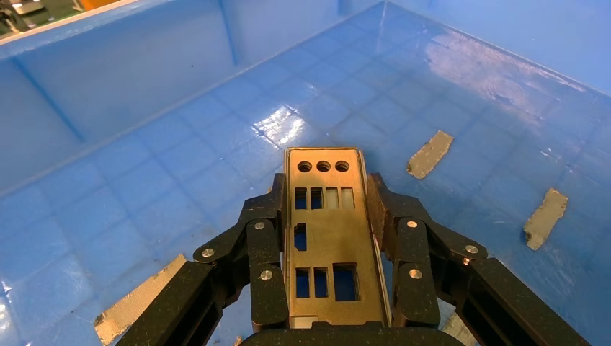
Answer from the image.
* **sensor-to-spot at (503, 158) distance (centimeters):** 21
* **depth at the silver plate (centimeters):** 16
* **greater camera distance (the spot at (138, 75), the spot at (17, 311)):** spot at (138, 75)
